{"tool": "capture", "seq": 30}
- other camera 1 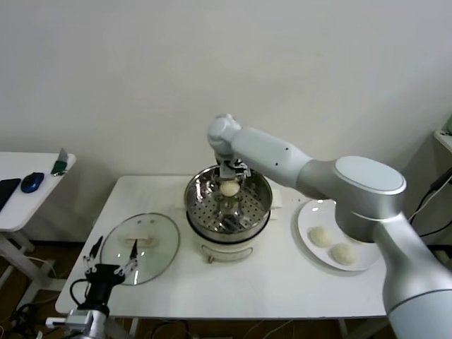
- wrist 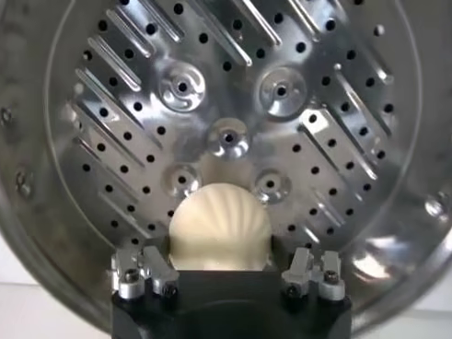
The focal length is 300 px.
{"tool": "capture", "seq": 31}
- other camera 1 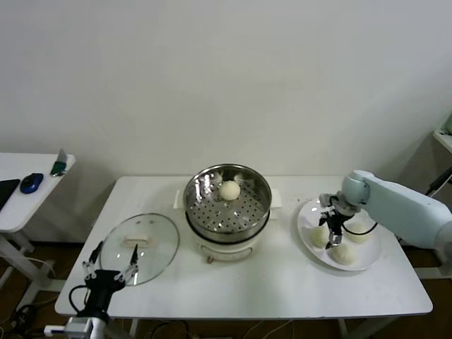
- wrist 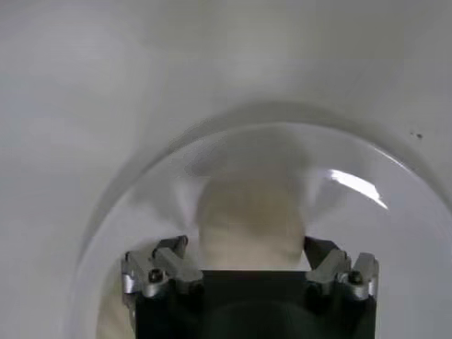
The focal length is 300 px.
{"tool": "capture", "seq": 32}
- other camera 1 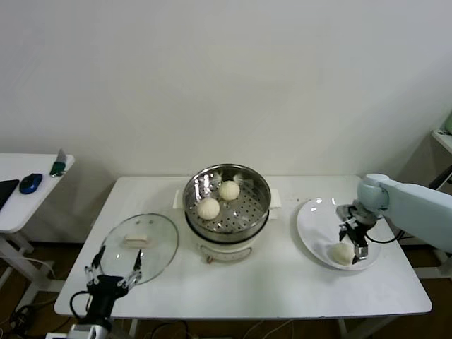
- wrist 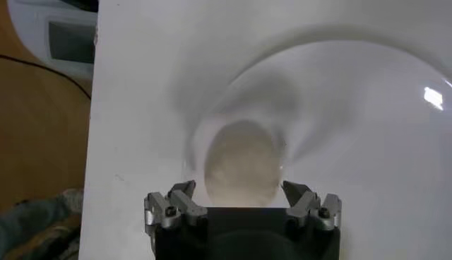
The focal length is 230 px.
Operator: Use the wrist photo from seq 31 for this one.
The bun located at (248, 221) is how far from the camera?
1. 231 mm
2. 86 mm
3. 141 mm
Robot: 1.
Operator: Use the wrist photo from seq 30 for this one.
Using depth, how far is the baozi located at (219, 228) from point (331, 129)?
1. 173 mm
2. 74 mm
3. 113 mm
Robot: 3.
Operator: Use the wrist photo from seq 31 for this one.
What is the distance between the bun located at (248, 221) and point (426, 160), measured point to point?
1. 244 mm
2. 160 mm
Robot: 2.
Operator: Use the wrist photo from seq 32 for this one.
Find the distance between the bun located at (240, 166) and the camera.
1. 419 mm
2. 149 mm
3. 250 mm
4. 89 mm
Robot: 3.
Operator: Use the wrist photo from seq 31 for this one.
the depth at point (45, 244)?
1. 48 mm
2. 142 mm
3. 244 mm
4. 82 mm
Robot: 3.
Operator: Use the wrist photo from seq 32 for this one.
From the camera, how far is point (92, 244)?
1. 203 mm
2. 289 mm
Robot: 2.
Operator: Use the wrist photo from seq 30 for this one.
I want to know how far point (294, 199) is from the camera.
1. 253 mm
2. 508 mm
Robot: 1.
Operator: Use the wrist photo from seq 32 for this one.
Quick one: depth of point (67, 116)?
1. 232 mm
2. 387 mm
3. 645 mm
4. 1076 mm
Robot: 4.
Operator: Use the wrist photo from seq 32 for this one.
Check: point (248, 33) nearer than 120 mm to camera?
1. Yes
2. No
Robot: 2.
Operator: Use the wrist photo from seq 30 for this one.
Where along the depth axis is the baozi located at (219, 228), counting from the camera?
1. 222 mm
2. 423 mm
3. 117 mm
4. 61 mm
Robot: 1.
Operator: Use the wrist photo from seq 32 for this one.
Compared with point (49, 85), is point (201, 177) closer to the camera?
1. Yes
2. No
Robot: 1.
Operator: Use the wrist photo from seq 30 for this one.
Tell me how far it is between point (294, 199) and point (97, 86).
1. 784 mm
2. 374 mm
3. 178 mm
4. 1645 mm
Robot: 3.
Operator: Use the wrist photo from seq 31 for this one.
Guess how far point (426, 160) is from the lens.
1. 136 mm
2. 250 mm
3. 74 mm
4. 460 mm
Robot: 2.
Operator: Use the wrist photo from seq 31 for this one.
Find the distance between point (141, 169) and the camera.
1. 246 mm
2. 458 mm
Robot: 1.
